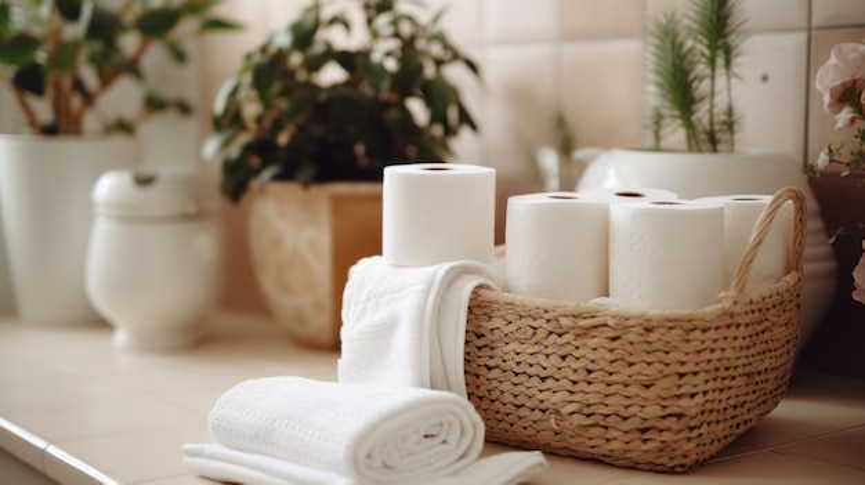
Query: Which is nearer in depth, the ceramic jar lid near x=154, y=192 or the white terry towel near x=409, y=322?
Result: The white terry towel
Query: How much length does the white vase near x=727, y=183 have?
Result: About 0.9 ft
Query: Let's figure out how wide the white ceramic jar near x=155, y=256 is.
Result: About 0.6 ft
